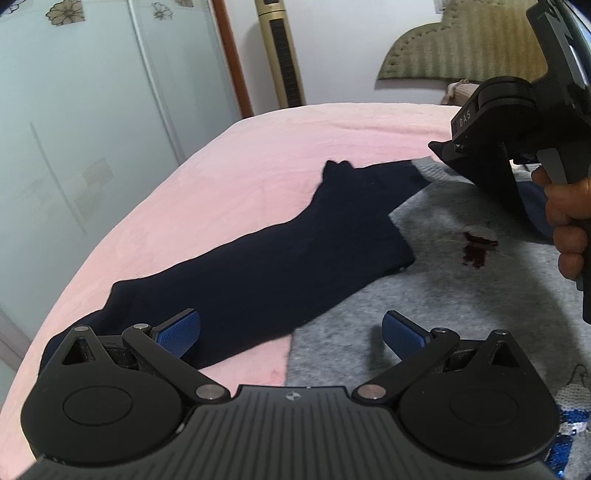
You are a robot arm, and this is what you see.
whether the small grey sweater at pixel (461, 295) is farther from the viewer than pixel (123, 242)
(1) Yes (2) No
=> (2)
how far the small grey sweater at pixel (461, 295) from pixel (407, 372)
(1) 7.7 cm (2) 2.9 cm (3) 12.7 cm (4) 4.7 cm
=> (3)
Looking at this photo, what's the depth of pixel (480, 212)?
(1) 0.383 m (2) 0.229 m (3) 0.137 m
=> (2)
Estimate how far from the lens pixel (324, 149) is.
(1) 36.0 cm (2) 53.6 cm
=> (1)
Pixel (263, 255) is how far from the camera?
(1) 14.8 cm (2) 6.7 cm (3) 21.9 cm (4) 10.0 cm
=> (3)
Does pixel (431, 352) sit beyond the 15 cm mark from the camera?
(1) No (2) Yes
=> (1)
